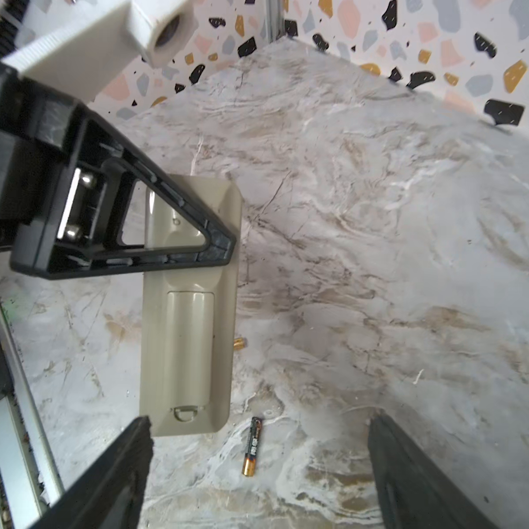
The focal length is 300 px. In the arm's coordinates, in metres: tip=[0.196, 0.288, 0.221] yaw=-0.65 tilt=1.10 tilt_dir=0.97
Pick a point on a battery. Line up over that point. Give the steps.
Battery: at (249, 465)
Going straight down, the gripper lands at: (282, 469)
Gap right in the image ≈ -0.028 m
Gap up in the image ≈ 0.002 m
Image right, in the arm's axes = (cos(yaw), sin(yaw)) = (cos(-0.65), sin(-0.65)) = (0.796, -0.605)
Image up, in the arm's axes = (-sin(yaw), cos(yaw)) = (0.605, 0.796)
Move = gap right × image right + gap up × image up = -0.028 × (0.796, -0.605) + 0.002 × (0.605, 0.796) = (-0.021, 0.019) m
New position = tip + move = (0.196, 0.288) + (-0.021, 0.019) = (0.175, 0.307) m
Length of the move = √((-0.021)² + 0.019²) = 0.028 m
Lined up to begin with (within 0.02 m)? 0.028 ≥ 0.02, so no
